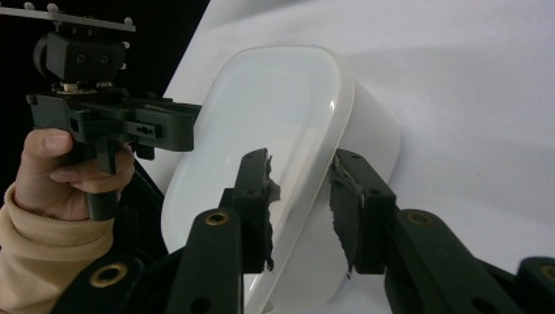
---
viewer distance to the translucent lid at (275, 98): 13.7 cm
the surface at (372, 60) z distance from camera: 18.5 cm
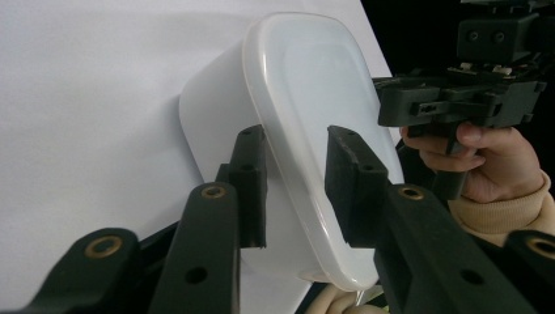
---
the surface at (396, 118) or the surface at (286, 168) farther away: the surface at (396, 118)
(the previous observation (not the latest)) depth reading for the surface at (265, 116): 13.9 cm
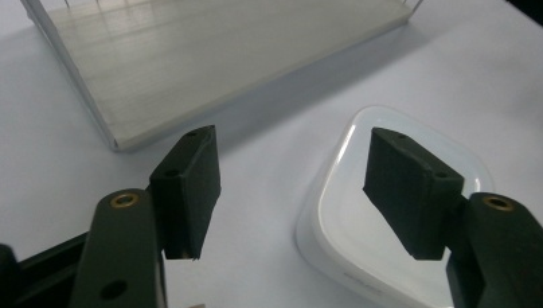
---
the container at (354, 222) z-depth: 16.9 cm
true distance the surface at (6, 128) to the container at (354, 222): 25.6 cm
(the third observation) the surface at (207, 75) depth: 26.3 cm
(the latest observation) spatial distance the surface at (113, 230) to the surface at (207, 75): 21.9 cm
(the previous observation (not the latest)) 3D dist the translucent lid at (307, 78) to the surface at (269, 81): 2.6 cm
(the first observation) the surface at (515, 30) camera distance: 13.1 cm
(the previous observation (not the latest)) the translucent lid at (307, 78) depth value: 11.8 cm
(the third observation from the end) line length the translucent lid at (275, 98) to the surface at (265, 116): 1.0 cm
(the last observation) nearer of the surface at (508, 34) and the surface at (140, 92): the surface at (140, 92)
